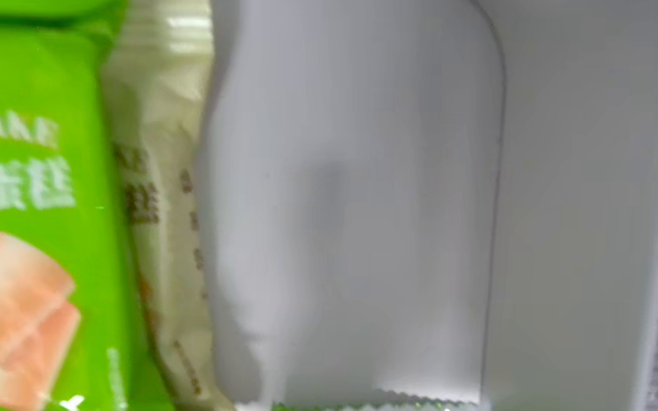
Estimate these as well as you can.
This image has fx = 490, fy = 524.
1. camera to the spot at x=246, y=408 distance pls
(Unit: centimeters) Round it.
roughly 12 centimeters
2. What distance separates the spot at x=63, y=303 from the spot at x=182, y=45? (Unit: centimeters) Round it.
roughly 5 centimeters
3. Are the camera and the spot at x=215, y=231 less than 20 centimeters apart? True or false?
true
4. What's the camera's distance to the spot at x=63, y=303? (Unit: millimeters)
roughly 81 millimeters
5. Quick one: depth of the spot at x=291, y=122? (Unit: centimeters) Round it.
roughly 11 centimeters
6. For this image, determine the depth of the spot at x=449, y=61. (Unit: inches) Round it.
roughly 5 inches
